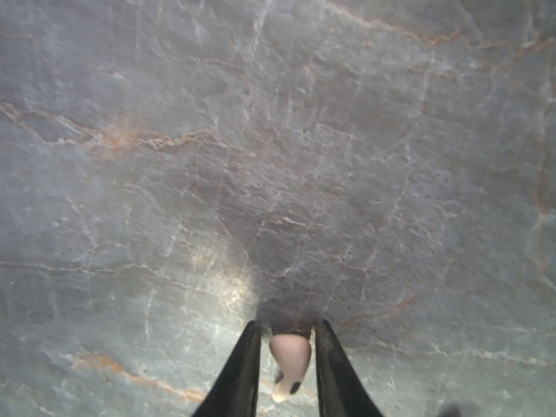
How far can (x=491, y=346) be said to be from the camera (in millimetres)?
88

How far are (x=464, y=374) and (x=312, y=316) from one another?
6.4 centimetres

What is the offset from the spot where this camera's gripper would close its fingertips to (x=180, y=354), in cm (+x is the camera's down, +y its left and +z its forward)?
(1.3, 4.8, 1.2)

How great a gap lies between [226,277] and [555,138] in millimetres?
122

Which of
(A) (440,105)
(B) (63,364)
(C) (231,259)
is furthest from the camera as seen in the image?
(B) (63,364)

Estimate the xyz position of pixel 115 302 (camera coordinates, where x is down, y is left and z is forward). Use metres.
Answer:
(0.039, 0.072, 0.107)

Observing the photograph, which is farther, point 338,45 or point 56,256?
point 56,256

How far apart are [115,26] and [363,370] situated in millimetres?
155

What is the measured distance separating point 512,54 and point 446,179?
3.9 centimetres

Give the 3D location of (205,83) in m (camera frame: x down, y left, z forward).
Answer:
(-0.041, 0.025, 0.082)

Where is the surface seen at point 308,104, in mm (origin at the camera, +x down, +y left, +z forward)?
(-33, -11, 79)

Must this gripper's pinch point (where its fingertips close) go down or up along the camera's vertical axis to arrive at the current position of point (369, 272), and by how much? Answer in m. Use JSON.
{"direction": "up", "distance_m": 0.026}

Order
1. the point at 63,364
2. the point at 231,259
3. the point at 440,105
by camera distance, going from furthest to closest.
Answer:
the point at 63,364, the point at 231,259, the point at 440,105

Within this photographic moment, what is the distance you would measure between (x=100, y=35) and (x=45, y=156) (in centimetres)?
5.1

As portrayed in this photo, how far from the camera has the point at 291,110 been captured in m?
0.08

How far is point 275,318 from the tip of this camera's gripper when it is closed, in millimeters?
8

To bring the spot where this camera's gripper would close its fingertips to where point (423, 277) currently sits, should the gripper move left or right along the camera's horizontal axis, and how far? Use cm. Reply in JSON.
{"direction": "right", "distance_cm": 5.1}

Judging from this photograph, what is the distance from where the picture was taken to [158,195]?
9.4cm

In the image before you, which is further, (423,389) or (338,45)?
(423,389)

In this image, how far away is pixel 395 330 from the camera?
0.09 meters

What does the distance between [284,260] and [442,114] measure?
72mm

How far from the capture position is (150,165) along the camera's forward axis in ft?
0.30

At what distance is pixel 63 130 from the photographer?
0.09 m

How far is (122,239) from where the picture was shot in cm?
10.0

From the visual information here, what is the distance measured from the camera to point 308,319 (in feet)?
0.32

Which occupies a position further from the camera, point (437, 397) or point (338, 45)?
point (437, 397)

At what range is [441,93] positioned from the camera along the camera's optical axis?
73mm
